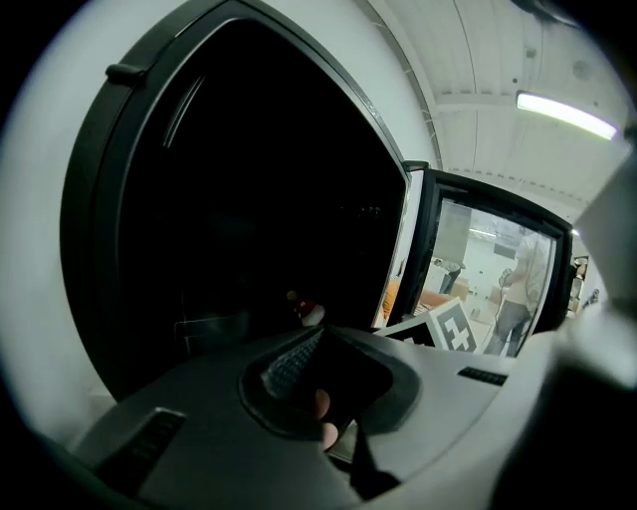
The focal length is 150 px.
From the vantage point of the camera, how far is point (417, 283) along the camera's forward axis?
0.241 m

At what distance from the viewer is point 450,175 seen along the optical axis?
0.661ft

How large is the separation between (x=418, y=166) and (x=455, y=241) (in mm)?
155

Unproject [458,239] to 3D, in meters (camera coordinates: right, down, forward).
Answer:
(0.256, -0.025, 0.222)

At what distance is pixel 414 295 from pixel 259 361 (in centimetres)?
27.4

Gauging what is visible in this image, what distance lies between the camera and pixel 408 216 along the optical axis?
0.261 m

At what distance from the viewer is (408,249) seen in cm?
25.9

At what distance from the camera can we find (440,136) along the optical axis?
5.079ft

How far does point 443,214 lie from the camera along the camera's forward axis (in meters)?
0.231

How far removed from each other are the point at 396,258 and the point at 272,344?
0.265 m

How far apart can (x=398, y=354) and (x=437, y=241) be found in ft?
0.867

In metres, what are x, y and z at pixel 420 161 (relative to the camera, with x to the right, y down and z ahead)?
(0.185, -0.169, 0.224)

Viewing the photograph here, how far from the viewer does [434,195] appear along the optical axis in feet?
0.717

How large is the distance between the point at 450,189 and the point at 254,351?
1.123ft

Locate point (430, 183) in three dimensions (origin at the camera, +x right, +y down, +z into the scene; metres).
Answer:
(0.193, -0.121, 0.217)

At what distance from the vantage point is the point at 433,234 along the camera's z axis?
233mm

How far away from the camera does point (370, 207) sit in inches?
10.49
